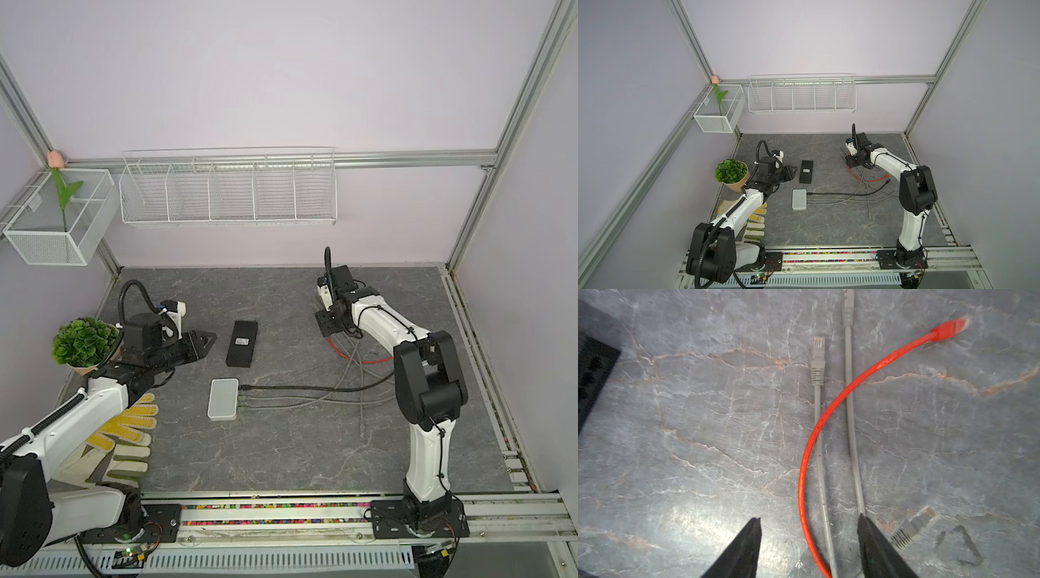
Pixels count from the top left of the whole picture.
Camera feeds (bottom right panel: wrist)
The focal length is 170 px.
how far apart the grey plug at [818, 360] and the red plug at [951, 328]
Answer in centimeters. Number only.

12.3

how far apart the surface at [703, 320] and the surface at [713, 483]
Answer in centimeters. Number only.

14.9

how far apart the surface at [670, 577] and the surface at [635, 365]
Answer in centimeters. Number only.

19.2

